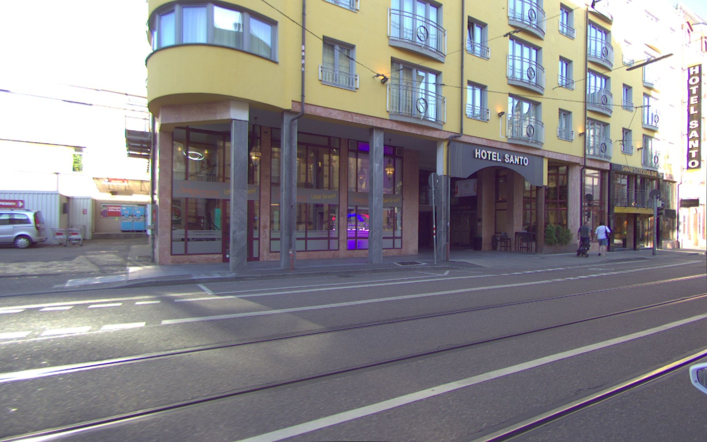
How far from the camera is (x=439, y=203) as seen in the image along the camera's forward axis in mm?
15430

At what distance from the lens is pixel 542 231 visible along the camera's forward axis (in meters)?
19.3

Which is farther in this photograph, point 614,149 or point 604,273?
point 614,149

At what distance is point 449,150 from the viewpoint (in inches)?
614

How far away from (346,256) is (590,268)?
784 cm

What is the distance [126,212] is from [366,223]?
2116 cm

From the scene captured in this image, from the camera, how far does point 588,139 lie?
2101 cm

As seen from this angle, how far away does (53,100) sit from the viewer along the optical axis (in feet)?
82.3

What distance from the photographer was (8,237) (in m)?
13.0

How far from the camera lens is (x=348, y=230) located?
53.5 feet

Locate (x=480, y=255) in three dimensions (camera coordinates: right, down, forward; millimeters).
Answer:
(5058, 1254, 14770)

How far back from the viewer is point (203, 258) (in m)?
10.1

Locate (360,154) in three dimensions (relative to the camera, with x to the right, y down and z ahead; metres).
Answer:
(0.20, -3.05, 16.69)

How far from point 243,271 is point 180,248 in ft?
15.2

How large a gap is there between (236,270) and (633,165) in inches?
1057

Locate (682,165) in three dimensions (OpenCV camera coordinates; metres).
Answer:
(24.90, -4.24, 27.68)

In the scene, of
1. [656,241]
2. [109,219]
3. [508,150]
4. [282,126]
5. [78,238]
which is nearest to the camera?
[282,126]

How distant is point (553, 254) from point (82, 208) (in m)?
28.0

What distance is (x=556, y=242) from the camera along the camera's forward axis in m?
20.0

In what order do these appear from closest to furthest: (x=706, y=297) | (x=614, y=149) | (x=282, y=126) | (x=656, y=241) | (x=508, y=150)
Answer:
(x=706, y=297), (x=282, y=126), (x=508, y=150), (x=614, y=149), (x=656, y=241)

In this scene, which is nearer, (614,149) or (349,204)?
(349,204)

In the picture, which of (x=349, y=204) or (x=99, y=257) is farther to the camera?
(x=349, y=204)

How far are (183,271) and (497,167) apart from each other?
63.7ft
